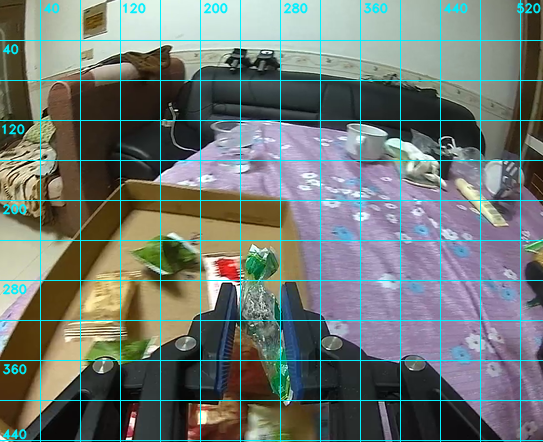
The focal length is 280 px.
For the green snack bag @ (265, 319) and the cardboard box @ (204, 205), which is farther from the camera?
The cardboard box
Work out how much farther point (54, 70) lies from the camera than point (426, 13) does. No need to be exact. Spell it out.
Sixty-five centimetres
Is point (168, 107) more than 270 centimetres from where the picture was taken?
No
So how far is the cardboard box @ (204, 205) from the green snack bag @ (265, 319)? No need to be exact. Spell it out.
Twenty-three centimetres
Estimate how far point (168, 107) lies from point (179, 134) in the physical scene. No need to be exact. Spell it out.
Twenty-five centimetres
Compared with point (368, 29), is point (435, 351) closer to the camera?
Yes
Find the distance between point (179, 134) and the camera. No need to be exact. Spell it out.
One hundred forty centimetres
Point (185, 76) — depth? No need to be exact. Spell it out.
One hundred sixty-nine centimetres
